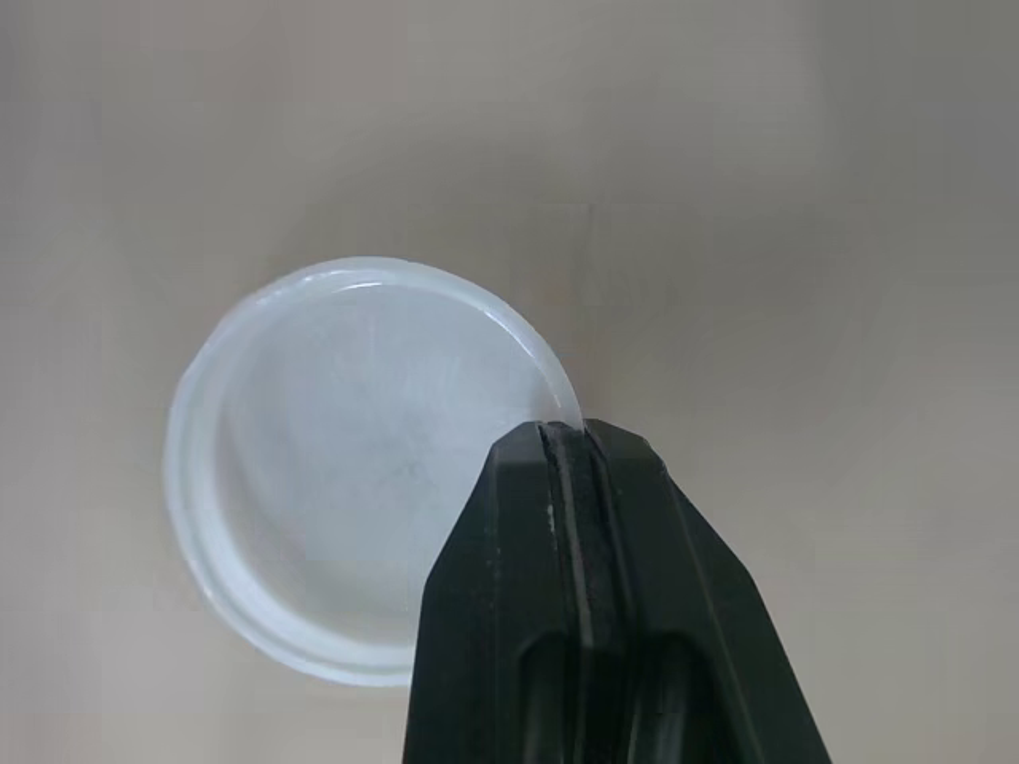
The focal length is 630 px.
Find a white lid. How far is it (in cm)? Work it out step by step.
Location: (341, 406)
Edge pixels: (231, 625), (463, 280)
Size in the image = √((463 − 231)² + (625 − 280)²) = 416 px
Real size ≈ 7.0 cm
Distance from the camera = focal length × real size / size in the image = 630 × 7.0 / 416 = 10.6 cm
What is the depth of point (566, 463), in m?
0.074
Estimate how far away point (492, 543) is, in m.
0.065
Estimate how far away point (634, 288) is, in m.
0.117
